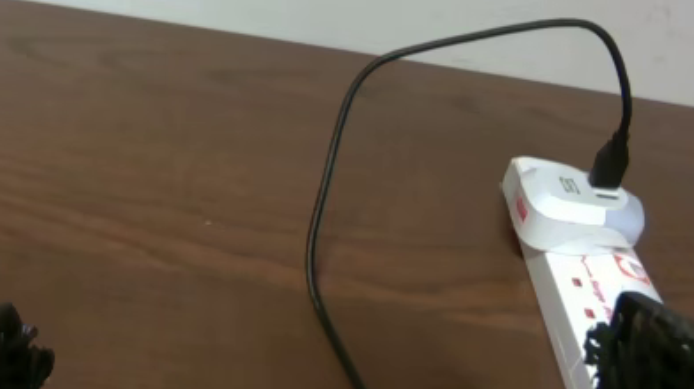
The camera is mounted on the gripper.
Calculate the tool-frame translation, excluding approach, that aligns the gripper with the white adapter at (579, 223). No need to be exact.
16 centimeters to the right, 11 centimeters down.
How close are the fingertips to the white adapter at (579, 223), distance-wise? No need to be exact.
28 centimeters.
